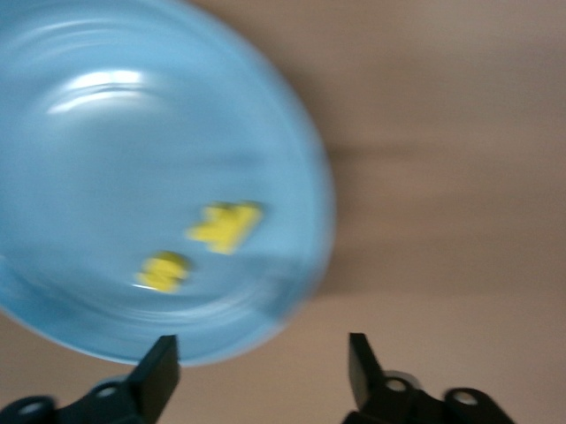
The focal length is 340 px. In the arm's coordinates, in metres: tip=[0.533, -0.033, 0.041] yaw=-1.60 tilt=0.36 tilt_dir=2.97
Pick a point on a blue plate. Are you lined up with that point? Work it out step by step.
Blue plate: at (168, 209)
Going straight down, the gripper lands at: (270, 303)
Gap right in the image ≈ -0.055 m
Gap up in the image ≈ 0.051 m
Image right, in the arm's axes = (cos(yaw), sin(yaw)) = (cos(-1.60), sin(-1.60)) = (-0.029, -1.000)
Image up, in the arm's axes = (-sin(yaw), cos(yaw)) = (1.000, -0.029)
Move = gap right * image right + gap up * image up = -0.055 * (-0.029, -1.000) + 0.051 * (1.000, -0.029) = (0.053, 0.054) m
Goal = tip + move = (0.533, -0.033) + (0.053, 0.054) = (0.586, 0.021) m
Length of the move = sqrt(0.053^2 + 0.054^2) = 0.076 m
Lined up (within 0.02 m)? 0.076 >= 0.02, so no
